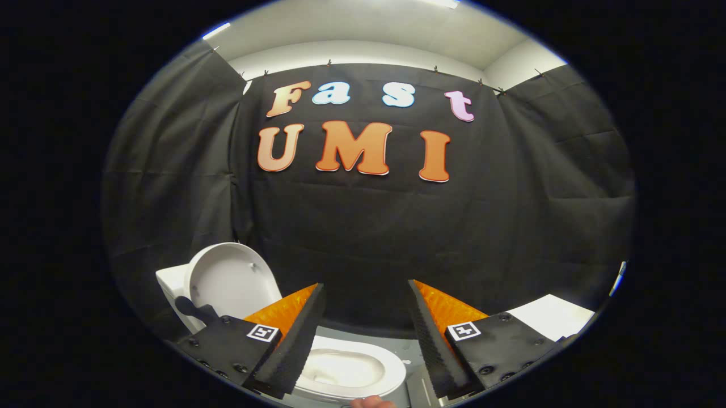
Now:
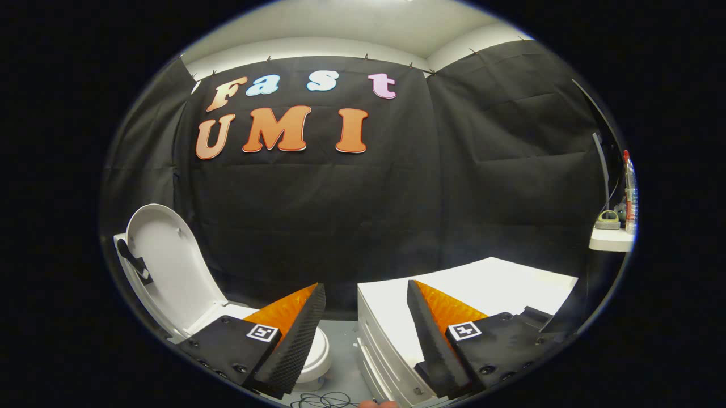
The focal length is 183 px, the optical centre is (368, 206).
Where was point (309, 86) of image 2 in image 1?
[386, 100]
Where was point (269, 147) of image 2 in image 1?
[347, 168]
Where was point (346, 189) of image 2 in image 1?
[428, 220]
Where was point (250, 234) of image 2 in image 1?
[317, 257]
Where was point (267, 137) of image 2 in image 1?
[344, 156]
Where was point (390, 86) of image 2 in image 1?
[467, 106]
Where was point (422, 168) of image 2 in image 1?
[500, 201]
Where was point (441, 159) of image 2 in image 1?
[517, 192]
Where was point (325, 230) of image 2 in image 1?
[400, 260]
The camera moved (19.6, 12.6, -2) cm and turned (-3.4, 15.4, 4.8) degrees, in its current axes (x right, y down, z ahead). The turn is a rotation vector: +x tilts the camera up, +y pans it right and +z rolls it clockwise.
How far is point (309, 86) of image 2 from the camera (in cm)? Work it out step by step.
In image 1: (386, 100)
Lens distortion: too large to triangulate
Depth ≈ 97.2 cm
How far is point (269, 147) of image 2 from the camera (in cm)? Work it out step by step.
In image 1: (347, 168)
Lens distortion: too large to triangulate
Depth ≈ 96.1 cm
